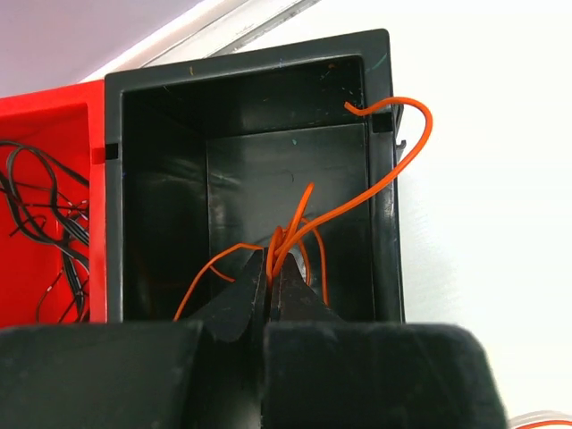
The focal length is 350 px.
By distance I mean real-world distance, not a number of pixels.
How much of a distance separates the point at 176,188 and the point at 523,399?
0.683 feet

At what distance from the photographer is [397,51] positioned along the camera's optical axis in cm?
19.7

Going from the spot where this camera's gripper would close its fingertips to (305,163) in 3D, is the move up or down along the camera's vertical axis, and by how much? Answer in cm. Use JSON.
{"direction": "up", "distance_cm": 4.9}

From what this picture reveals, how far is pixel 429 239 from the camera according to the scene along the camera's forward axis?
18.9cm

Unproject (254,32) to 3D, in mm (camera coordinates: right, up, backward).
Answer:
(-22, 121, -225)

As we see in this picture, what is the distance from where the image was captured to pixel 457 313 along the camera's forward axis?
0.603 feet

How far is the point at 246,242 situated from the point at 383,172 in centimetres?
11.3

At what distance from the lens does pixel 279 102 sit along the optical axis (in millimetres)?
164

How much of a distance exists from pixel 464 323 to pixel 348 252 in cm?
7.1

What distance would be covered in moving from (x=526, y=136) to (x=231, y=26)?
191 mm

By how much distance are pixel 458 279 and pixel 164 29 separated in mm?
245

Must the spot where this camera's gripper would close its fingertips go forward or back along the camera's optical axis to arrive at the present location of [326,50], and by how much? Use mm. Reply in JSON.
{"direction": "back", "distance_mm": 22}

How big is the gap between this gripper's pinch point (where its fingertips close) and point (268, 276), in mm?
38

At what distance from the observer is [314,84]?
0.475 feet

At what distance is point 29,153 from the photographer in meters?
0.20

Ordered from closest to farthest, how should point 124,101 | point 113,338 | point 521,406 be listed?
point 113,338 < point 124,101 < point 521,406

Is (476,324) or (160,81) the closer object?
(160,81)

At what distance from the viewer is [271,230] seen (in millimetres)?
208

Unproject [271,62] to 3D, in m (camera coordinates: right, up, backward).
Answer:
(-0.007, 0.060, -0.133)

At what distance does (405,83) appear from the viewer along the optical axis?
0.639 feet

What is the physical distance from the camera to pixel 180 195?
0.618ft

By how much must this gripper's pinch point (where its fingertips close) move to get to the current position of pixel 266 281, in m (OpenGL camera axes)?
(-0.001, -0.002, 0.043)

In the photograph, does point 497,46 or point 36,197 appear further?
point 36,197

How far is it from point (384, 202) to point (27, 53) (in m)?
0.24

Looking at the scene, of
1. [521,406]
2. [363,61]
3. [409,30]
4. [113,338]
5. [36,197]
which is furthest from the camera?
[36,197]

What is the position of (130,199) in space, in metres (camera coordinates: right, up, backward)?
(-0.068, 0.009, -0.150)
